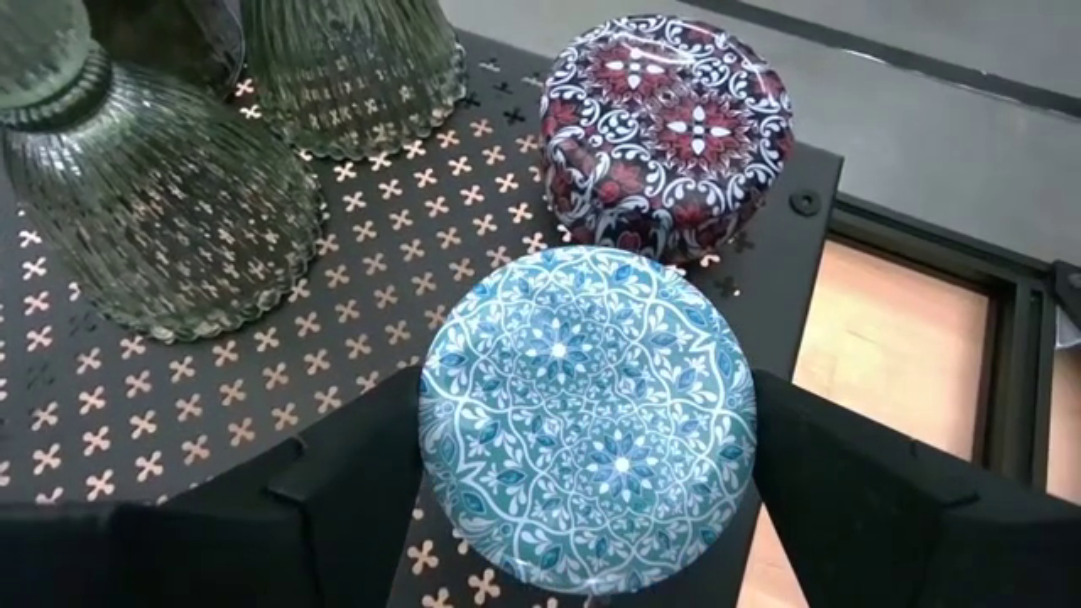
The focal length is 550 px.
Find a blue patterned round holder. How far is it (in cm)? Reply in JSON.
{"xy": [585, 416], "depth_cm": 9.8}
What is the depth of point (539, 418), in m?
0.098
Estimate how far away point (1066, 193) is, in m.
1.338
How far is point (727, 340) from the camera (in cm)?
10.3
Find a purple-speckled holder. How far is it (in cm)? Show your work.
Location: (666, 124)
Edge pixels: (541, 109), (785, 166)
Span in pixels = √((785 - 541)² + (166 - 109)²) = 251 px
True span ≈ 5.9 cm
Distance from the camera = focal length · true span / span in pixels = 550 · 5.9 / 251 = 12.9 cm
